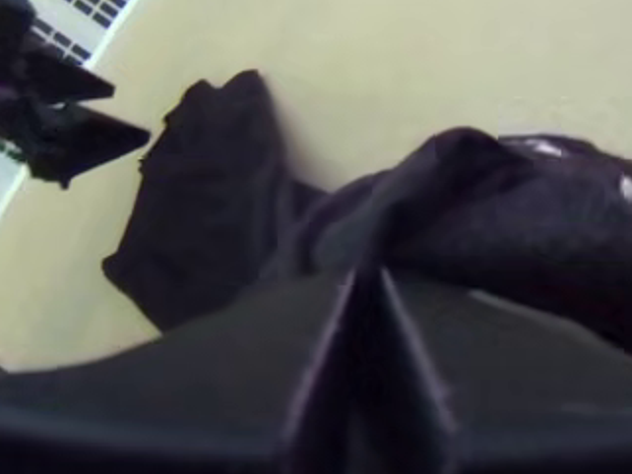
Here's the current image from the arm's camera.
Input: am i right that the spot at pixel x=516, y=115 is further from camera than the spot at pixel x=67, y=227
Output: Nope
Input: Can you tell me whether the spot at pixel x=115, y=132 or the spot at pixel x=495, y=126 is closer to the camera?
Output: The spot at pixel x=495, y=126
Input: What depth would a depth sensor at the camera report for the spot at pixel x=38, y=170?
Output: Around 42.6 cm
Input: Is the spot at pixel x=229, y=221 out past 90 cm from the camera?
Output: Nope
Input: the spot at pixel x=402, y=134 further than 72 cm from cam
Output: Nope
